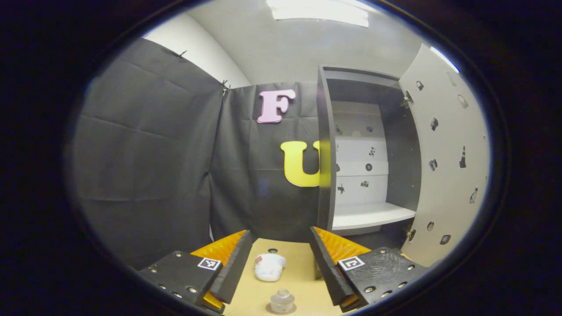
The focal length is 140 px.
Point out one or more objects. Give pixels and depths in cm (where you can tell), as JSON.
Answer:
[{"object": "coaster", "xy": [282, 303]}, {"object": "table", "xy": [303, 267]}, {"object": "cabinet", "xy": [373, 175], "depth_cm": 60.6}]

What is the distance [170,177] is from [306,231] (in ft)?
2.97

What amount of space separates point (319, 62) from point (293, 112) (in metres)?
1.81

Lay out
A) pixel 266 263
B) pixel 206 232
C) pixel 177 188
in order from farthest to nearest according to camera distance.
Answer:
1. pixel 206 232
2. pixel 177 188
3. pixel 266 263

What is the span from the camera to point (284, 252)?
648 mm

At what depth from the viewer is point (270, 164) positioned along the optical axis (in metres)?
0.90

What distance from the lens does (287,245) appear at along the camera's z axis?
746mm

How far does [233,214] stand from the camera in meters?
0.88

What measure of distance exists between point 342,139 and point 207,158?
35.83 inches

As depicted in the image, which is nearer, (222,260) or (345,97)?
(222,260)

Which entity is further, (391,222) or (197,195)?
(197,195)

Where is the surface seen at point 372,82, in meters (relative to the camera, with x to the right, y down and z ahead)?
(0.373, -0.362, 0.399)

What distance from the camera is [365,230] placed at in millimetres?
556

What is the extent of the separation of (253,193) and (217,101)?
938mm

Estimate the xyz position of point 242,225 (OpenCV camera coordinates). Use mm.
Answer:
(-274, 524, 868)

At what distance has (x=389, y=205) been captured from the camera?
1.637 feet

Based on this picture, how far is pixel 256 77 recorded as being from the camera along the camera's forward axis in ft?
7.75

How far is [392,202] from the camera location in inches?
19.62
